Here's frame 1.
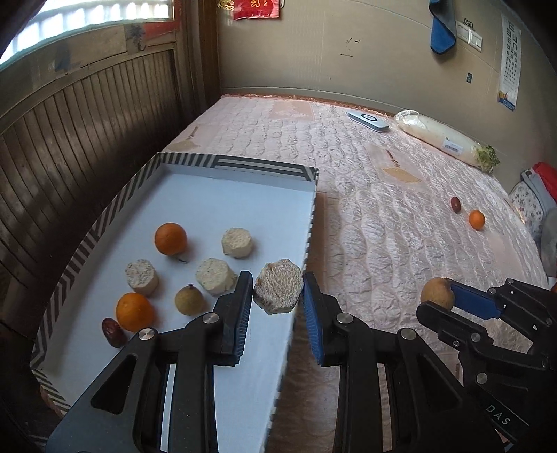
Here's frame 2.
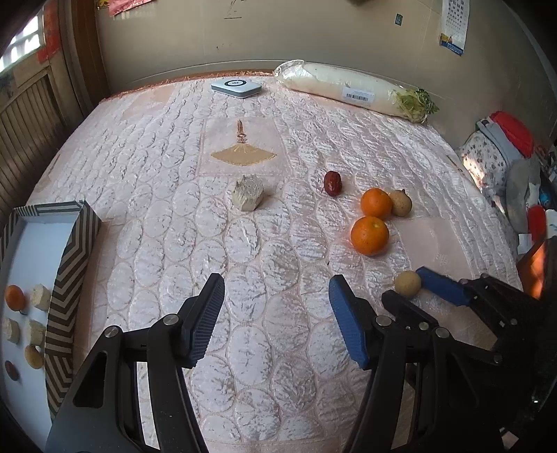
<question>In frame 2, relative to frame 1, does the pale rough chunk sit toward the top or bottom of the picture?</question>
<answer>top</answer>
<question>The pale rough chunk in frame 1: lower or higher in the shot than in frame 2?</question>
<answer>lower</answer>
